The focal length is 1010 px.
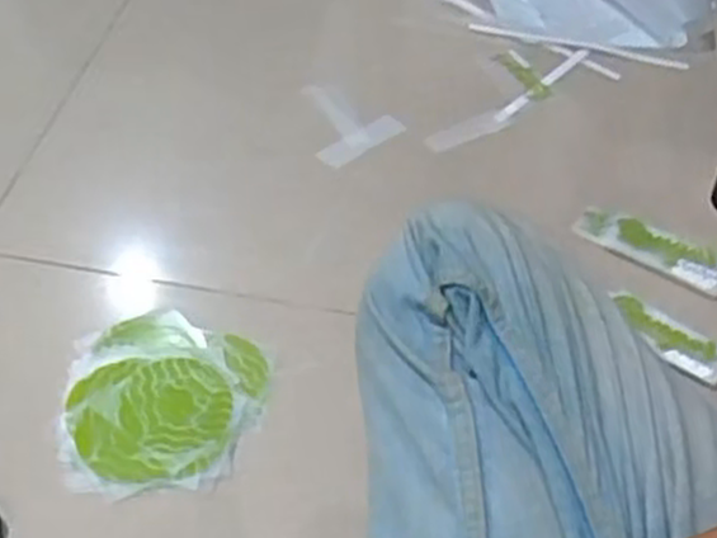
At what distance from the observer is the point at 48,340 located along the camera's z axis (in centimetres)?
67.0

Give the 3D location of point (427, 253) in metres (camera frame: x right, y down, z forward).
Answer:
(0.037, -0.008, 0.538)

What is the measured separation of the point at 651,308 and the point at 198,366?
33.5 cm

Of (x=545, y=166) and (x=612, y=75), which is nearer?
(x=545, y=166)

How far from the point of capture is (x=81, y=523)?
0.574 m

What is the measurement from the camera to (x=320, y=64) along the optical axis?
3.436 ft

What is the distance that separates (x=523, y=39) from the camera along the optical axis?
1027mm

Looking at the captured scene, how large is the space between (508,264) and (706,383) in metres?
0.250

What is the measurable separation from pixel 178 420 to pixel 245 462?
0.165 feet

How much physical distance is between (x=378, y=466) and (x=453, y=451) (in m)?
0.056

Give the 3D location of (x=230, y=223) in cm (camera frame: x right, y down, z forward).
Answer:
(-9.5, -3.4, 75.5)

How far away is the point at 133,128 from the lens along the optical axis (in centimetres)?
89.6

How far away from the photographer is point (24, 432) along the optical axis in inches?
24.39

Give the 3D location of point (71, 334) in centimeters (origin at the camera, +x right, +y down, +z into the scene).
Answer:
(-19.0, 4.3, 67.3)

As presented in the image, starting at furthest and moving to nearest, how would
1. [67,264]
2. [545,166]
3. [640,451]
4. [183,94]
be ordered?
[183,94]
[545,166]
[67,264]
[640,451]

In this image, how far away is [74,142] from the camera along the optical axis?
0.845m

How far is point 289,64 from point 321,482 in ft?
1.869

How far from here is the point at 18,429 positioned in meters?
0.621

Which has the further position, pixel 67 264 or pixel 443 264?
pixel 67 264

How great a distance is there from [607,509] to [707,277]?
36.2cm

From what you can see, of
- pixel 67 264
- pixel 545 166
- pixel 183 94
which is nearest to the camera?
pixel 67 264

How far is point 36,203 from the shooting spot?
78.1cm

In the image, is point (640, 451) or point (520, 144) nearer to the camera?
point (640, 451)
